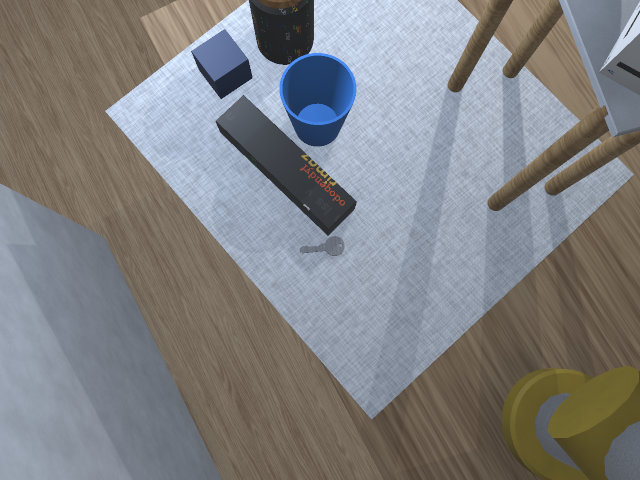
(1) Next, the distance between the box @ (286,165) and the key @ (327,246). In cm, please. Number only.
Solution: 10.4
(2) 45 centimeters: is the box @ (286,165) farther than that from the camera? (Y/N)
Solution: Y
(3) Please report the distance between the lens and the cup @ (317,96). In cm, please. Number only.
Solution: 67.7
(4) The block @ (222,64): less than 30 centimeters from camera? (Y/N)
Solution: N
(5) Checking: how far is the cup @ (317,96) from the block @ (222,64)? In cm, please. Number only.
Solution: 11.6
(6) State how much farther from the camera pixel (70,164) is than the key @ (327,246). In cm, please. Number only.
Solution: 76.2
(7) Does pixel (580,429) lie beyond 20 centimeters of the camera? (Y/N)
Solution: Y
